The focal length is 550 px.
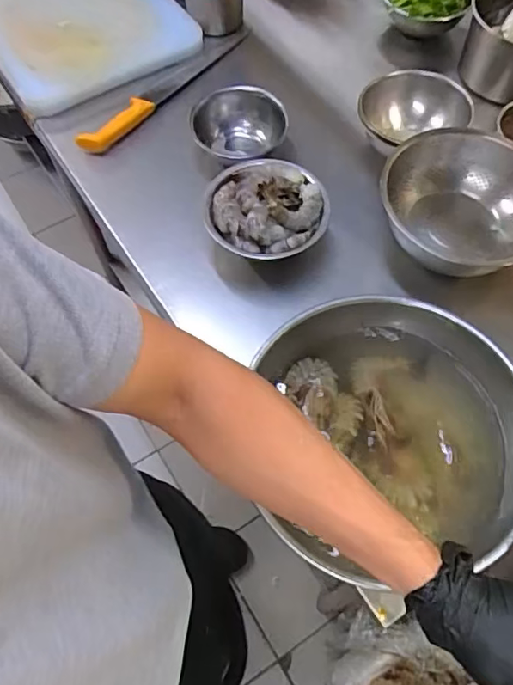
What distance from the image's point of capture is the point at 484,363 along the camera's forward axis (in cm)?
61.8

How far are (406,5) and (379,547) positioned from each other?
3.288 ft

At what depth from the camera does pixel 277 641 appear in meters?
1.33

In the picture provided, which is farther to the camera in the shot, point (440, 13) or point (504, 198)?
point (440, 13)

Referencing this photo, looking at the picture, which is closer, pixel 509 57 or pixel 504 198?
pixel 504 198

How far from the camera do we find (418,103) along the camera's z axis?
88.1 cm

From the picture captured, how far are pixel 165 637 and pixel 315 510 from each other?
0.16m

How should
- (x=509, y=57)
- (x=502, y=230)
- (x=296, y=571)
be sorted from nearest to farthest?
(x=502, y=230), (x=509, y=57), (x=296, y=571)

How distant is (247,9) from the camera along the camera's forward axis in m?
1.11

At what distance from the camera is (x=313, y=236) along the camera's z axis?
2.430ft

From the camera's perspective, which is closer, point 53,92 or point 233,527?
point 53,92

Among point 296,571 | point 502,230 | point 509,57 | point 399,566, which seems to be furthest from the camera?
point 296,571

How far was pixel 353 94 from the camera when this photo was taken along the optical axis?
3.681ft

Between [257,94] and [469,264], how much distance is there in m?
0.45

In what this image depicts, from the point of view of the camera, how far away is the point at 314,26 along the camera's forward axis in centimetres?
113.3

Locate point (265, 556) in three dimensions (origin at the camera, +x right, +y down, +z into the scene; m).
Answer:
(0.025, 0.554, 1.414)

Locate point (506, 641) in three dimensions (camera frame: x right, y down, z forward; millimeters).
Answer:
(150, 179, 324)

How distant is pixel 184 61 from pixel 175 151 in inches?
10.31

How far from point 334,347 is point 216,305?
0.22 meters

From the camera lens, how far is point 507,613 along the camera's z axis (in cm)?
33.6

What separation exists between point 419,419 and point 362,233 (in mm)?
325

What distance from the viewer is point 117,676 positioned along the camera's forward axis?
366mm

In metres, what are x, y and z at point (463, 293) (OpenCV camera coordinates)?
(0.303, -0.072, 0.796)
